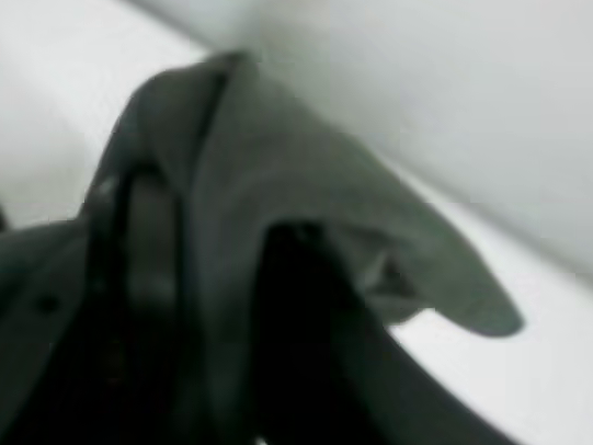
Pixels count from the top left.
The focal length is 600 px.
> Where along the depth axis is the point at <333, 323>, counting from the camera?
Approximately 8.5 cm.
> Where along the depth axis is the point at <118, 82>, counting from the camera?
Approximately 40.5 cm.
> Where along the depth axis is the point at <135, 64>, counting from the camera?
Approximately 41.7 cm.
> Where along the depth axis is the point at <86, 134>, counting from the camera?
Approximately 37.7 cm.
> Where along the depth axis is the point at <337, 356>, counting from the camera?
Approximately 7.8 cm.
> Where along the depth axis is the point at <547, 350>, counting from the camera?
Approximately 45.4 cm.
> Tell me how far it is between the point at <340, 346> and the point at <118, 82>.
I'd say 36.7 cm.
